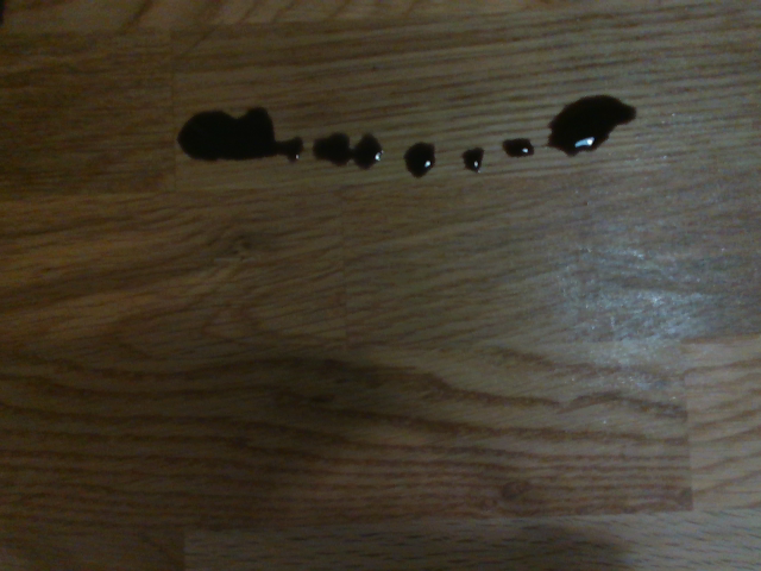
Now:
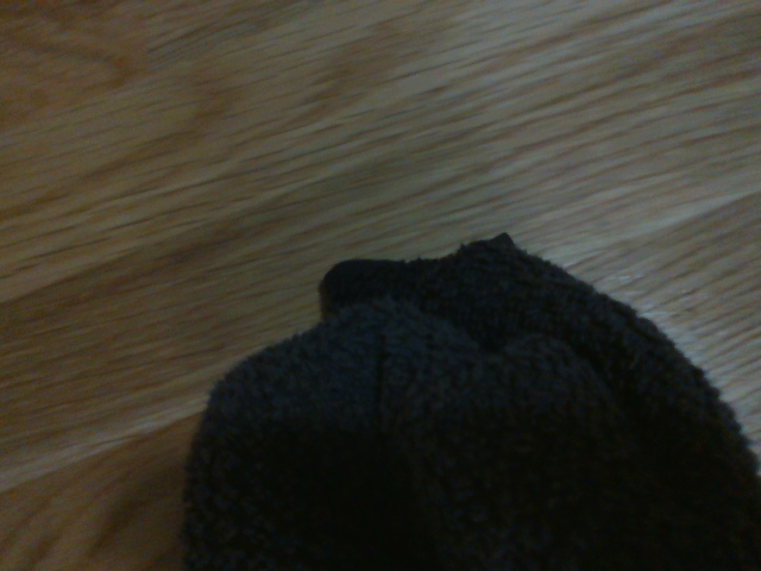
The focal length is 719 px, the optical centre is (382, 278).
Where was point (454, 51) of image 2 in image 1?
out of view
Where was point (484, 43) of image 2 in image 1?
out of view
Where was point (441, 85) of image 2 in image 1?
out of view
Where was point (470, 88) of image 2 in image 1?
out of view
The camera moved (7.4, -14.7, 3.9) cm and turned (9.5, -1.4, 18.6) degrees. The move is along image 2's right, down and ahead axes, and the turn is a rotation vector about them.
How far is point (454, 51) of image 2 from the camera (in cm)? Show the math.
Same point in image 1: out of view, so can't triangulate
Depth by eye: about 20.4 cm
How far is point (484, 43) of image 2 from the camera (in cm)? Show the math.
Same point in image 1: out of view, so can't triangulate
Depth by eye: about 20.4 cm
